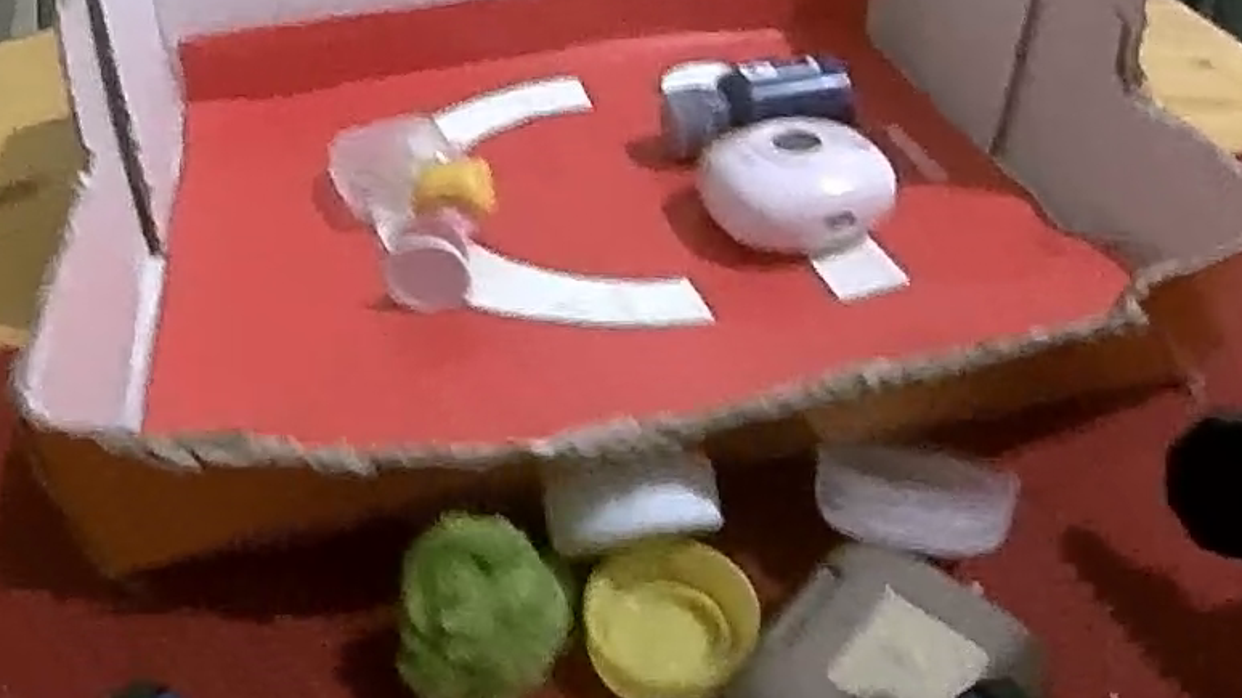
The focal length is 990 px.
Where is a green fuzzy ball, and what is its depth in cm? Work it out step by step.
Location: (482, 615)
Endpoints: (409, 544), (534, 690)
Size in the image = sqrt((534 - 409)**2 + (690 - 544)**2) = 192 px
Real size ~ 3.1 cm
Depth = focal length * real size / size in the image = 990 * 3.1 / 192 = 16.0 cm
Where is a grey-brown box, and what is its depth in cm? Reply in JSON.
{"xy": [872, 687], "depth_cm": 14.9}
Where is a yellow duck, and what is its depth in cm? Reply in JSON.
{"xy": [430, 198], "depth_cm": 24.5}
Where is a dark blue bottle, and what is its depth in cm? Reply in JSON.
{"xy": [759, 101], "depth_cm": 27.6}
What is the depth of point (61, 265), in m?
0.17
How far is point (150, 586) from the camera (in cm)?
18.3
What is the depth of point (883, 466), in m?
0.18
